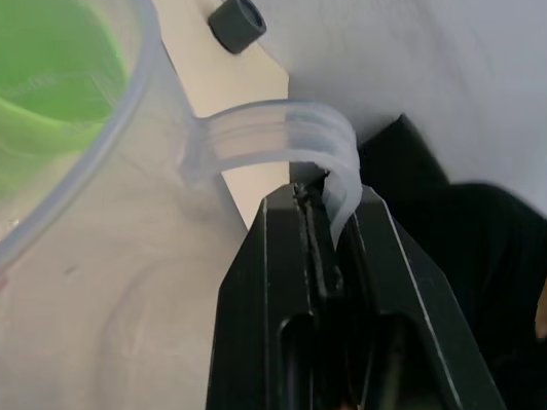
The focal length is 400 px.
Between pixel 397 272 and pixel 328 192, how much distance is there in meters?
0.020

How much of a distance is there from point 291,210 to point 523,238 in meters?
0.636

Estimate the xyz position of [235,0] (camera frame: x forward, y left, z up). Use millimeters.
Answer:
(545, 51, 278)

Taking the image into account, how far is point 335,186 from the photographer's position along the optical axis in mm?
72

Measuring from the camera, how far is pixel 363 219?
6.8 cm

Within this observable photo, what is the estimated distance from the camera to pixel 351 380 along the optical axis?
6.4 centimetres

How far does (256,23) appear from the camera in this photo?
0.571 m

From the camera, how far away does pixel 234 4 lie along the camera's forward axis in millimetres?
544

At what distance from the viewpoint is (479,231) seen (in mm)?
595

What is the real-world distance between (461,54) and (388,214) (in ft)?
2.541

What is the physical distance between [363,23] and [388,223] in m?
0.709

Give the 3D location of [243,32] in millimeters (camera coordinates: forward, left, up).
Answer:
(559, 42, 240)

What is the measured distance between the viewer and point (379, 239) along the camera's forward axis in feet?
0.212

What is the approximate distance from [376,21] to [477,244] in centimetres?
40.5

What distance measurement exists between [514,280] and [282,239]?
0.640m

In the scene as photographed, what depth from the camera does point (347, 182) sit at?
7.0 cm

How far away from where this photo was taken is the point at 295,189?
7.6cm

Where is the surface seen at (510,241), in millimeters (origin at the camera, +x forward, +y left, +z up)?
(585, -350, -55)
